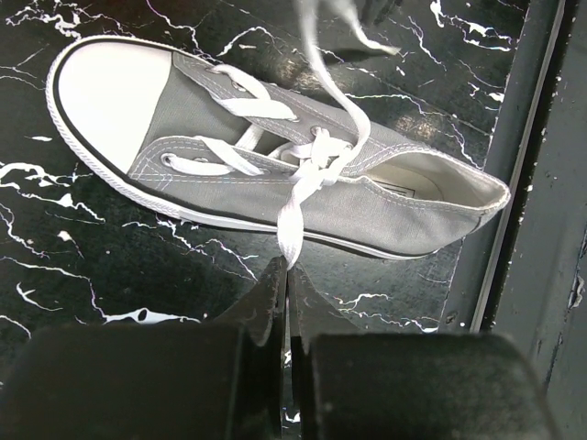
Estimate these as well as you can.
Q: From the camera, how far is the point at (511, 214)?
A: Roughly 0.285 metres.
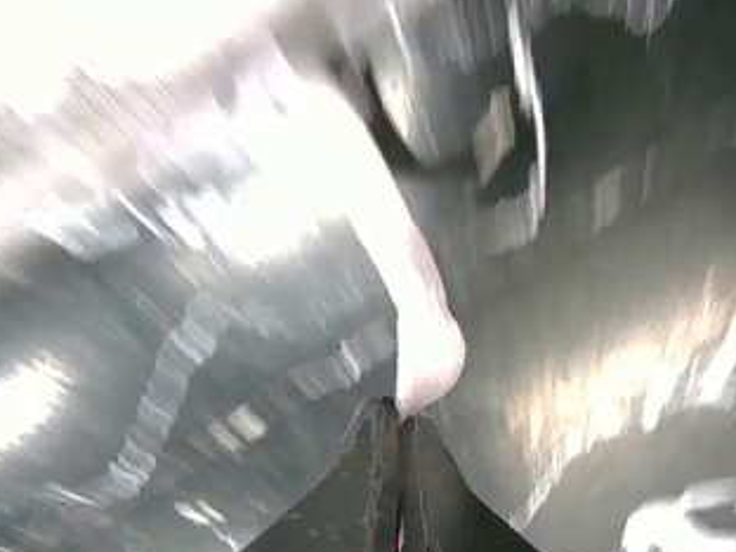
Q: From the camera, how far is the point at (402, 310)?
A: Roughly 0.195 metres.
